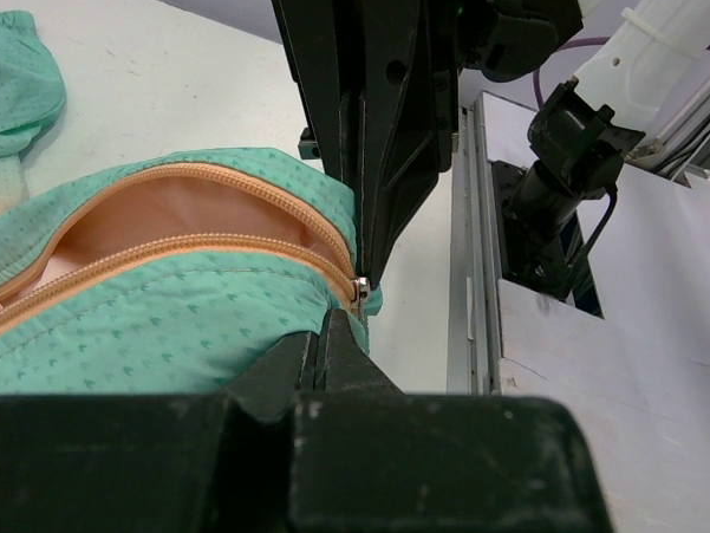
Question: what depth is the spot at (366, 481) at
Measure in cm. Round it.
Answer: Around 3cm.

Question: depth of the spot at (649, 475)
Measure in cm. Round it.
Answer: Around 36cm.

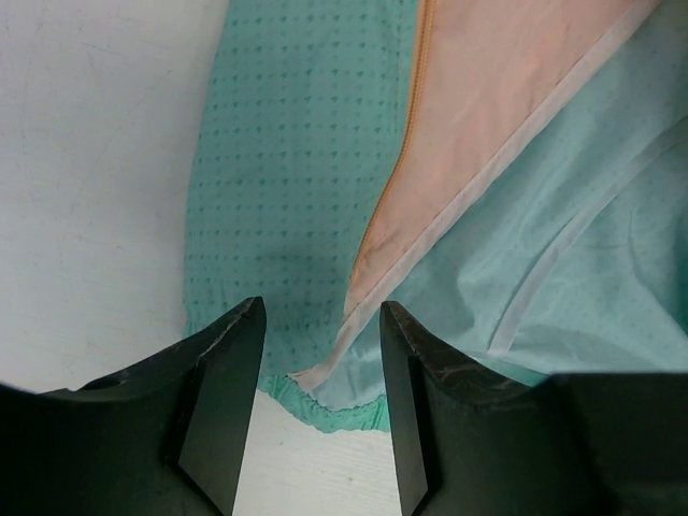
Question: what depth is the spot at (22, 157) at
Measure in cm. Round it.
Answer: Around 18cm.

Question: depth of the spot at (559, 241)
Measure in cm. Round it.
Answer: Around 20cm.

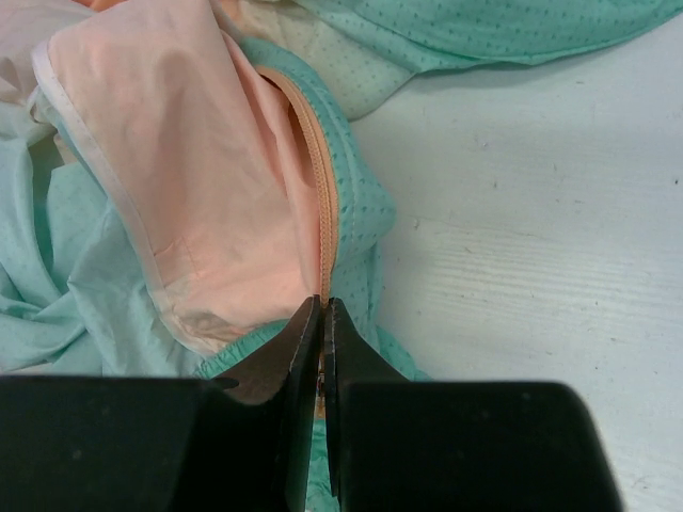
Question: what depth is the spot at (658, 373) at
Measure in cm. Round it.
Answer: Around 19cm.

Question: depth of the spot at (102, 33)
Measure in cm. Round it.
Answer: Around 17cm.

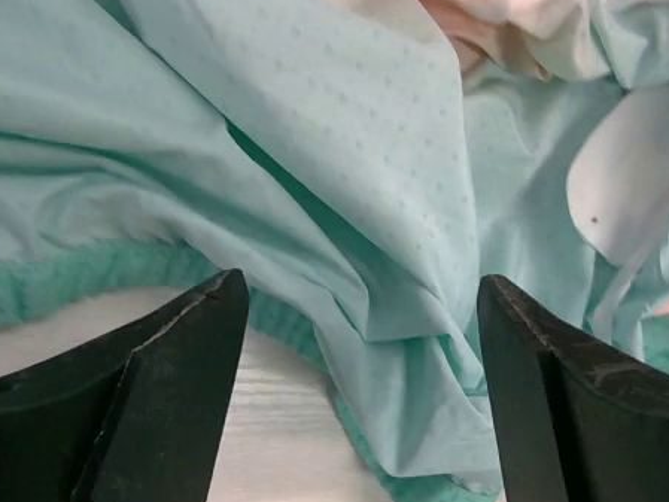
Question: what depth is the spot at (115, 261) at
Measure in cm. Round it.
Answer: Around 18cm.

Question: depth of the spot at (553, 121)
Measure in cm. Round it.
Answer: Around 21cm.

